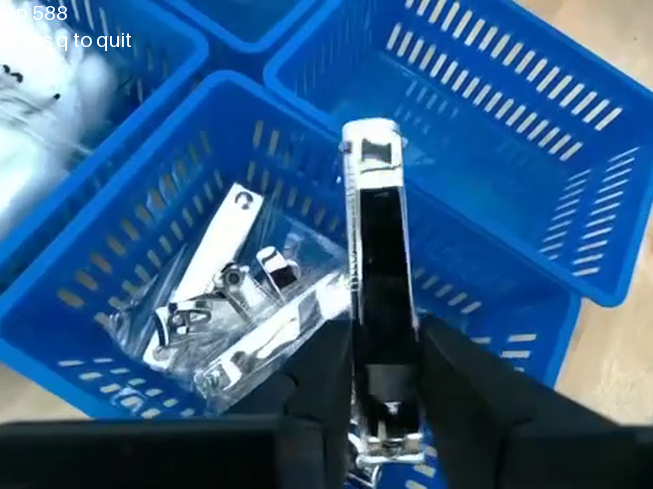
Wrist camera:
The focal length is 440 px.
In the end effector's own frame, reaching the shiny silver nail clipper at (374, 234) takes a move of 3 millimetres left, 25 millimetres up and 3 millimetres back.
